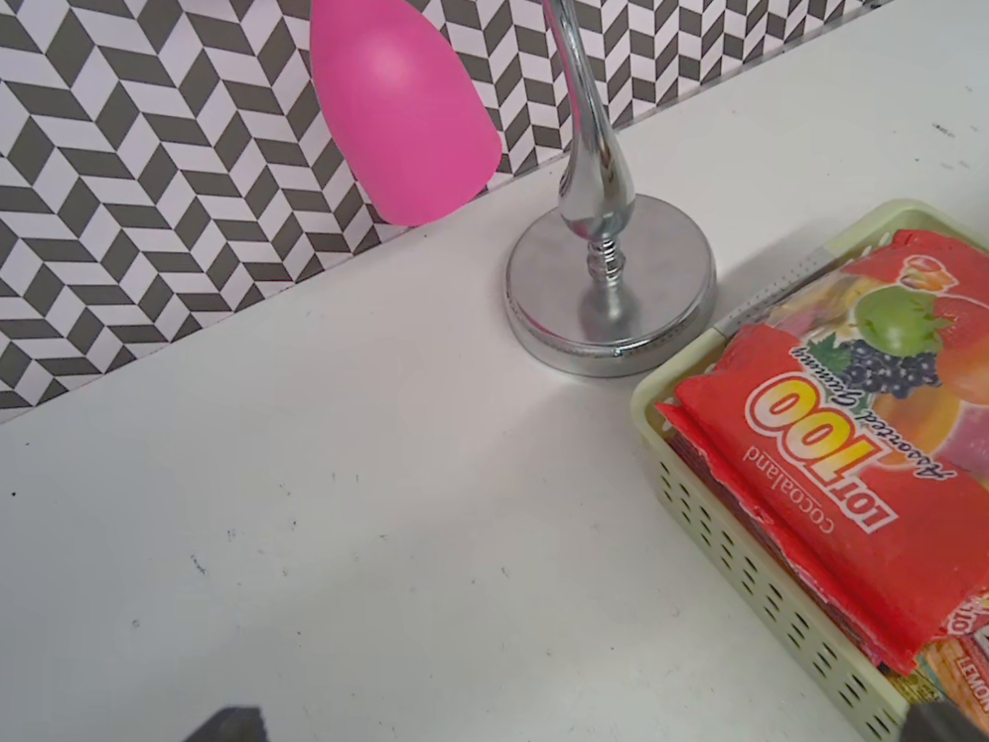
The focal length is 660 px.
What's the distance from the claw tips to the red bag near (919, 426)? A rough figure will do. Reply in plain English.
Straight-line range from the fingertips to the red bag near (919, 426): 9 in.
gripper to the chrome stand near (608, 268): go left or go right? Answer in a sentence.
Relative to the gripper, the chrome stand near (608, 268) is on the right.
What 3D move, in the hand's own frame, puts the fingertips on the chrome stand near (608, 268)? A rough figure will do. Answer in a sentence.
In the end effector's own frame, reaching the chrome stand near (608, 268) takes a move of 2 in to the right, 3 in down and 14 in forward.
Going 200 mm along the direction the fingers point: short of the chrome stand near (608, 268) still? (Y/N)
Y
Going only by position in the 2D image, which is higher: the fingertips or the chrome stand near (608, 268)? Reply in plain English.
In the 2D image, the chrome stand near (608, 268) appears higher than the fingertips.
